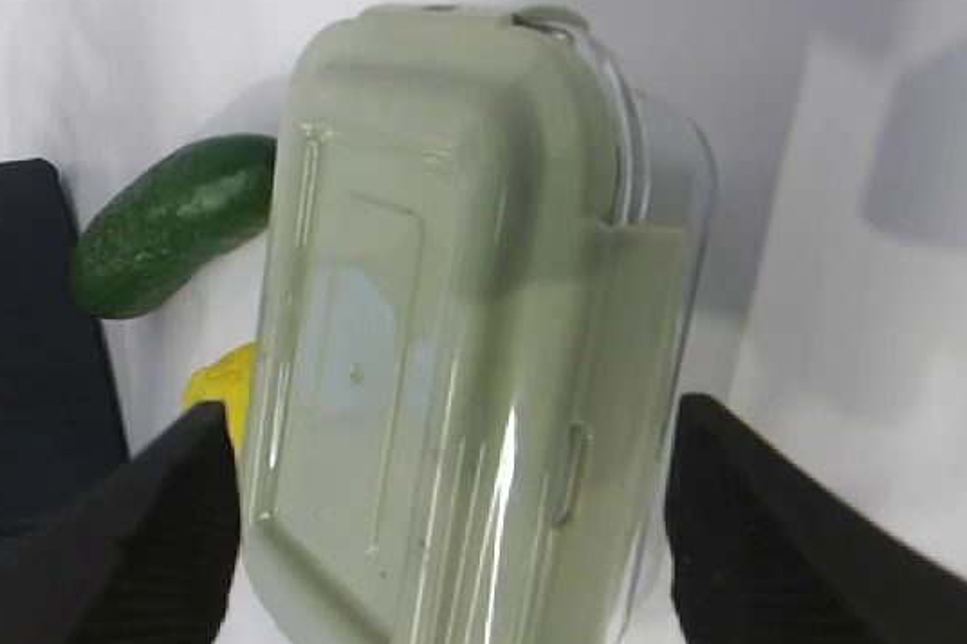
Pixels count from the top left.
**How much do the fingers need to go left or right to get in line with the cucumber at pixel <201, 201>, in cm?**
Left: 7.9 cm.

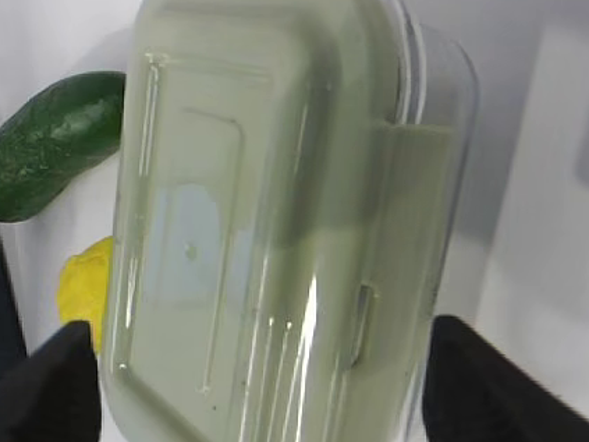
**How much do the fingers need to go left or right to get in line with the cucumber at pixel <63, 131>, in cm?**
Left: 8.0 cm.

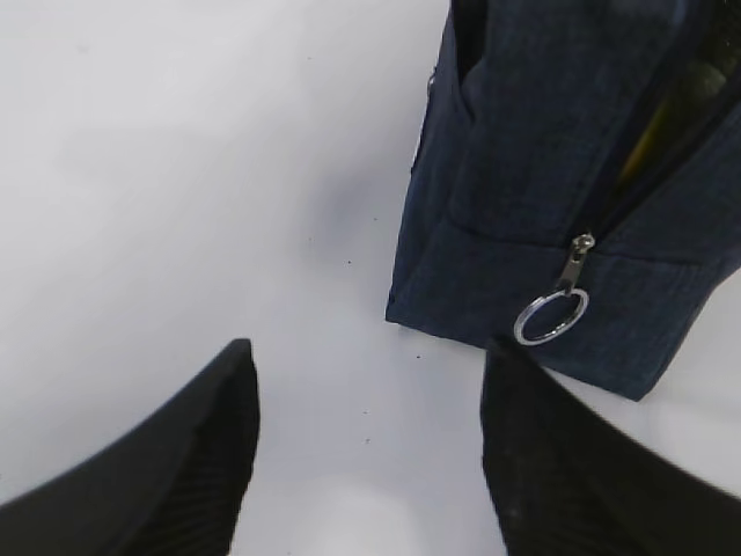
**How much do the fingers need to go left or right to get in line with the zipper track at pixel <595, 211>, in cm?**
Right: 7.4 cm.

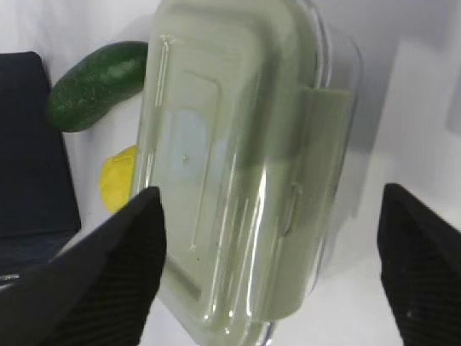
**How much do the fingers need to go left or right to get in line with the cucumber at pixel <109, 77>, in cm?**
Left: 10.5 cm.

